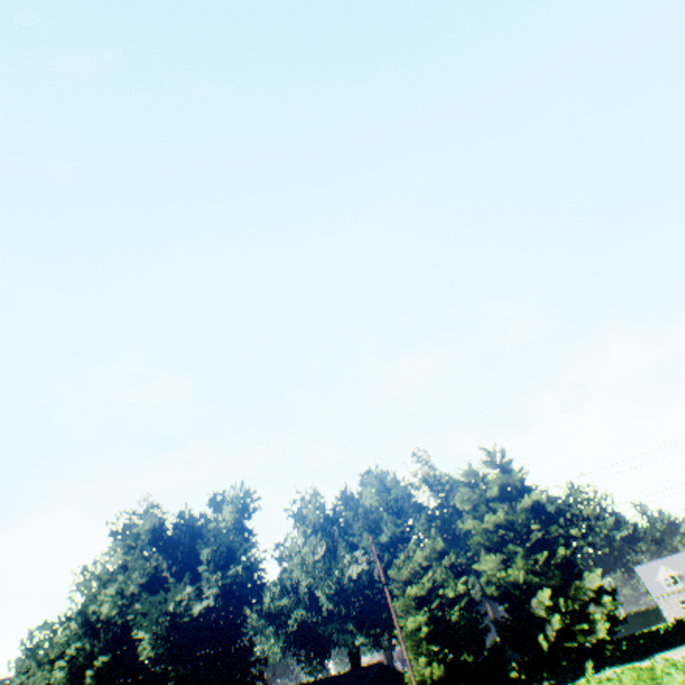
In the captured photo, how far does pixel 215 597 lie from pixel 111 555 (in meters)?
14.0

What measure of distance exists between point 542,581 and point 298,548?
102ft

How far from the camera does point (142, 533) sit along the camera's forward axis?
45047 millimetres

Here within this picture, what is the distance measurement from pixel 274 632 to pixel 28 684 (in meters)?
29.6

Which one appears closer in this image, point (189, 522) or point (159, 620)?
point (159, 620)

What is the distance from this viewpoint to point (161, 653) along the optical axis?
136 ft

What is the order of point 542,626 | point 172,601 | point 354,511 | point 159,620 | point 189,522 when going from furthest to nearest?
point 354,511 > point 542,626 > point 189,522 > point 172,601 > point 159,620

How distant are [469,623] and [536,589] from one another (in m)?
9.89

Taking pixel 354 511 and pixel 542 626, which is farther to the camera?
pixel 354 511

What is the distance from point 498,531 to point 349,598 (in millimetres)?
19644

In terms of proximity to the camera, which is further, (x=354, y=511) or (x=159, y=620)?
(x=354, y=511)

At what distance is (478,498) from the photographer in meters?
64.8

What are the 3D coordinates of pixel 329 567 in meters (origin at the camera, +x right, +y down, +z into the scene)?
(-2.24, 28.72, 66.25)

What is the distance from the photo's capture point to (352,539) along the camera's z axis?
2600 inches

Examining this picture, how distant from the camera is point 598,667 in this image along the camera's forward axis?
59.5 m

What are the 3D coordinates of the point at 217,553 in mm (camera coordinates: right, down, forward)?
(-11631, 18857, 45340)

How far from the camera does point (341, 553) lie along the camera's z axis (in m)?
66.5

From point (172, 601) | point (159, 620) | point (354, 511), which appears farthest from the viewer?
point (354, 511)

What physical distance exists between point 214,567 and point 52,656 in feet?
45.4

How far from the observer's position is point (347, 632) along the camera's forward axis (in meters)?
61.0

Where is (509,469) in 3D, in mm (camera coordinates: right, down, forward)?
(20624, 15751, 66395)

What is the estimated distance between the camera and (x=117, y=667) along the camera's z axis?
1563 inches

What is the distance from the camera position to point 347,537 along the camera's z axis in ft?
218
